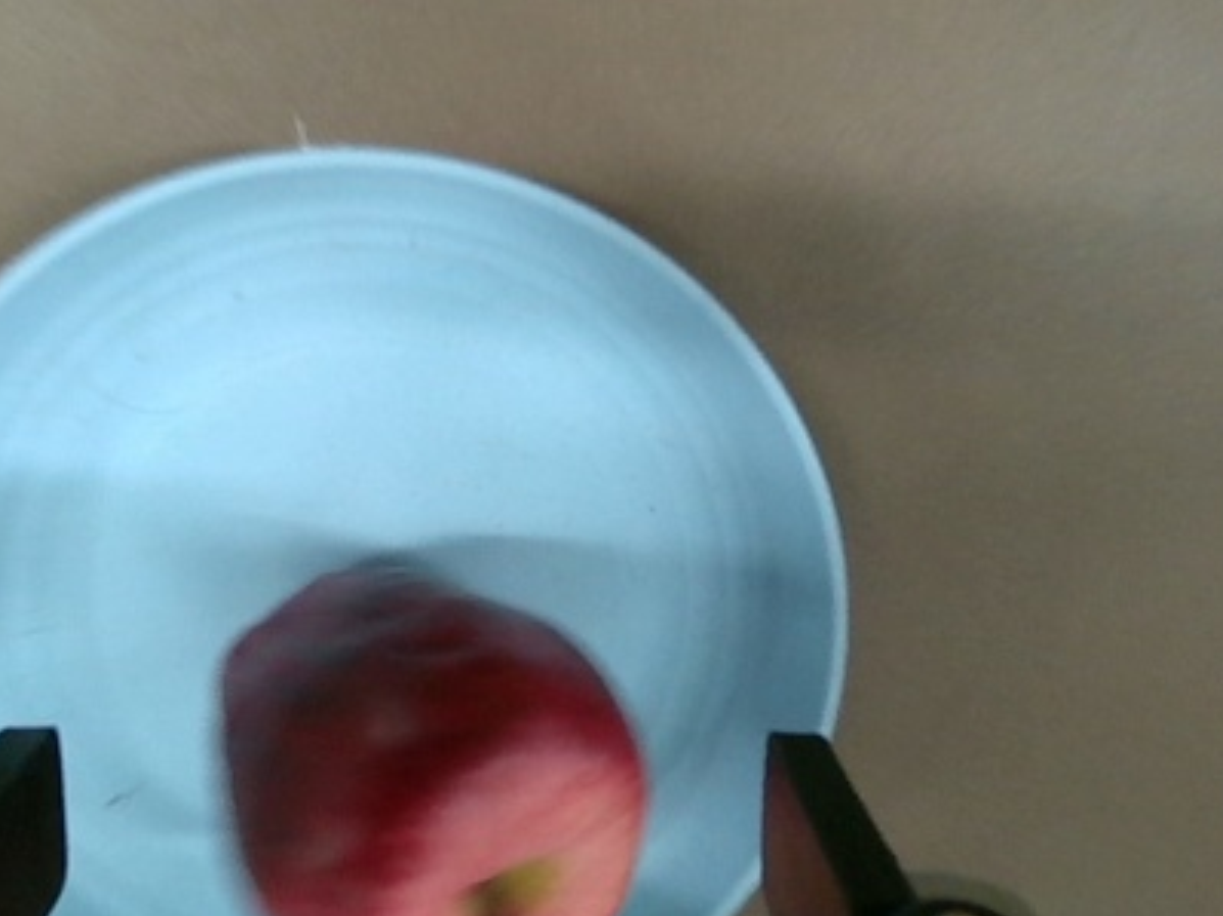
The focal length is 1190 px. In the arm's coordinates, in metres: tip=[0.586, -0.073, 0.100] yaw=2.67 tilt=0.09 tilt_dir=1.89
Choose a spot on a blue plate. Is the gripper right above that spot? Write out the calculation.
Blue plate: pixel (277, 369)
Going straight down, the gripper lands at: (413, 686)
Error right in the image ≈ -0.027 m
Error up in the image ≈ 0.046 m
Image right, in the arm's axes = (cos(yaw), sin(yaw)) = (cos(2.67), sin(2.67)) = (-0.891, 0.454)
Image up, in the arm's axes = (-sin(yaw), cos(yaw)) = (-0.454, -0.891)
Move = error right * image right + error up * image up = -0.027 * (-0.891, 0.454) + 0.046 * (-0.454, -0.891) = (0.003, -0.053) m
New position = tip + move = (0.586, -0.073) + (0.003, -0.053) = (0.589, -0.126) m
Length of the move = sqrt(0.003^2 + (-0.053)^2) = 0.053 m
Lined up (within 0.02 m)? 0.053 >= 0.02, so no
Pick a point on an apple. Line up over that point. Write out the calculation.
Apple: pixel (433, 755)
Going straight down, the gripper lands at: (413, 686)
Error right in the image ≈ 0.003 m
Error up in the image ≈ -0.008 m
Image right, in the arm's axes = (cos(yaw), sin(yaw)) = (cos(2.67), sin(2.67)) = (-0.891, 0.454)
Image up, in the arm's axes = (-sin(yaw), cos(yaw)) = (-0.454, -0.891)
Move = error right * image right + error up * image up = 0.003 * (-0.891, 0.454) + (-0.008) * (-0.454, -0.891) = (0.001, 0.008) m
New position = tip + move = (0.586, -0.073) + (0.001, 0.008) = (0.587, -0.065) m
Length of the move = sqrt(0.001^2 + 0.008^2) = 0.008 m
Lined up to begin with (within 0.02 m)? 0.008 < 0.02, so yes
